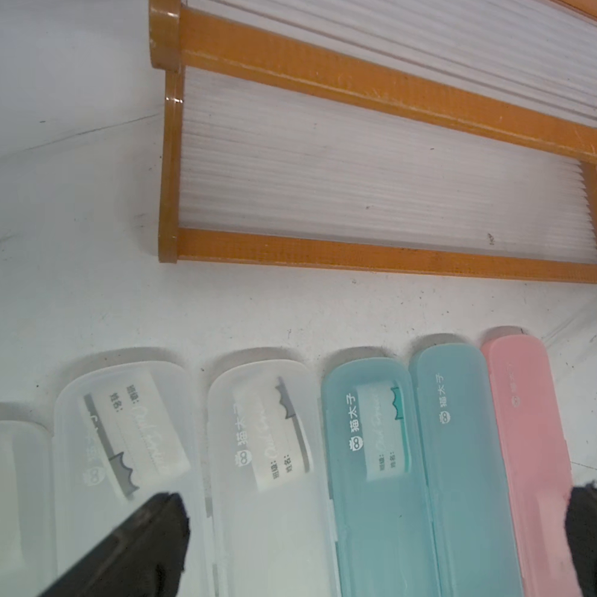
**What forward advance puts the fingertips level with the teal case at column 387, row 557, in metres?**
About 0.116 m.

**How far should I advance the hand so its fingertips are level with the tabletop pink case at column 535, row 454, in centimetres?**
About 20.8 cm.

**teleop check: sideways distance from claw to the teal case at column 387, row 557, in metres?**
0.020 m to the right.

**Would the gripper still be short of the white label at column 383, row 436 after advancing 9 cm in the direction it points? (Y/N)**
Y.

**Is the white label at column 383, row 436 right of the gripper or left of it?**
Right.

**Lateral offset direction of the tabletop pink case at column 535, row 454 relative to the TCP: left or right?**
Right.

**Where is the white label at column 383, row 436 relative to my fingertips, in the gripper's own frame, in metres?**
0.019 m to the right / 0.162 m down / 0.169 m forward.

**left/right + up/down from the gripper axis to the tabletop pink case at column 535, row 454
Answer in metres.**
0.166 m to the right / 0.225 m down.

